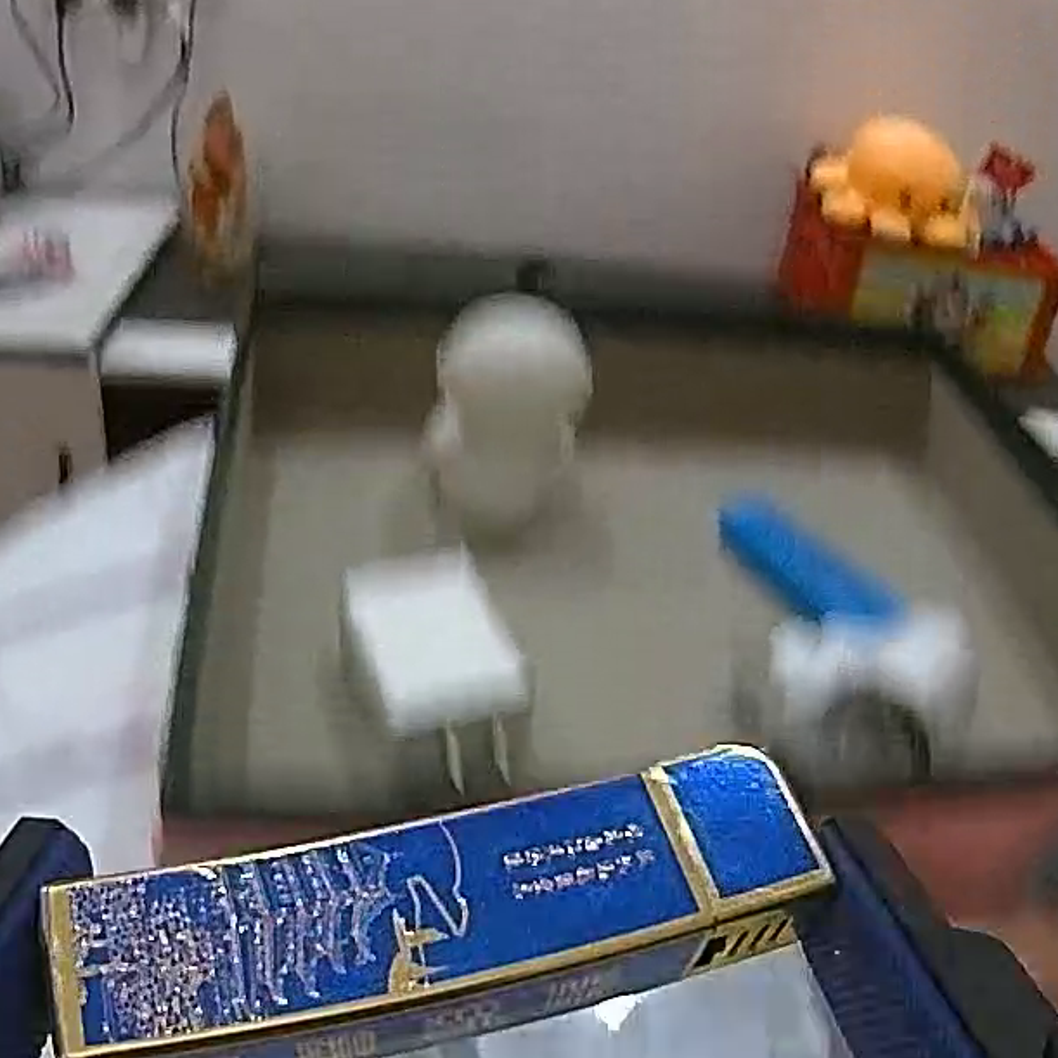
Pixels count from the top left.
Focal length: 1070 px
Prompt: To land on the blue rectangular box @ (x=283, y=961), should the white round-headed figurine @ (x=513, y=367) move up or down on screen? Return JSON.
Response: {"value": "down"}

Prompt: Toward the white round-headed figurine @ (x=513, y=367): must the blue rectangular box @ (x=283, y=961) shift left or right in the frame? Return JSON.
Response: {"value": "right"}

Prompt: Is the white round-headed figurine @ (x=513, y=367) narrower than a width of 2 centimeters? Return JSON.
Response: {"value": false}

